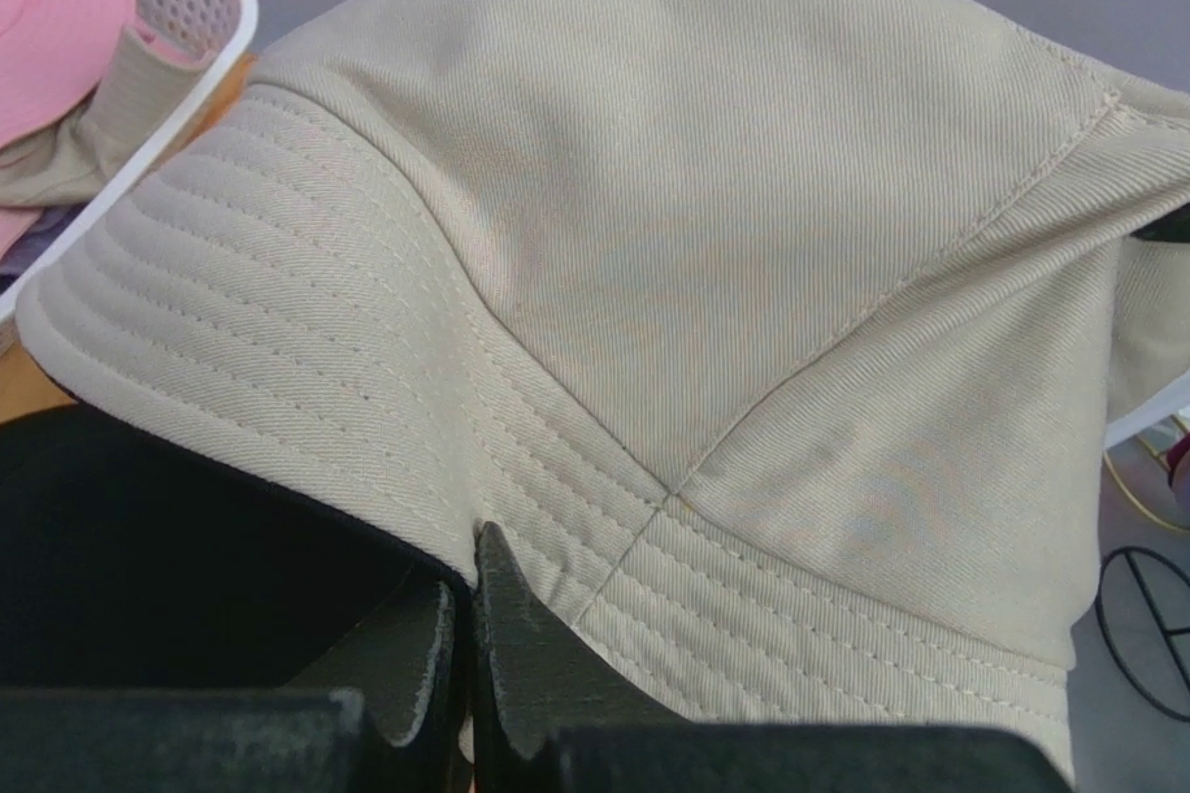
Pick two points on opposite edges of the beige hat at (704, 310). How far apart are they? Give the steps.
Actual size: about 15.8 cm
Opposite edges: (216, 128), (1099, 459)
Size in pixels = sqrt((1099 - 216)^2 + (459 - 128)^2) = 943 px
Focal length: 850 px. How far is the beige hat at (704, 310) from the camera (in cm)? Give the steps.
Distance from the camera = focal length * actual size / size in pixels = 850 * 15.8 / 943 = 14.2 cm
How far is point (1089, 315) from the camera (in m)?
0.134
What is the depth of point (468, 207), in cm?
14.2
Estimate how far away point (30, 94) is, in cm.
45.4
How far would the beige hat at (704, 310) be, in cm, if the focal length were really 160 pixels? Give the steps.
Distance from the camera = focal length * actual size / size in pixels = 160 * 15.8 / 943 = 2.7 cm
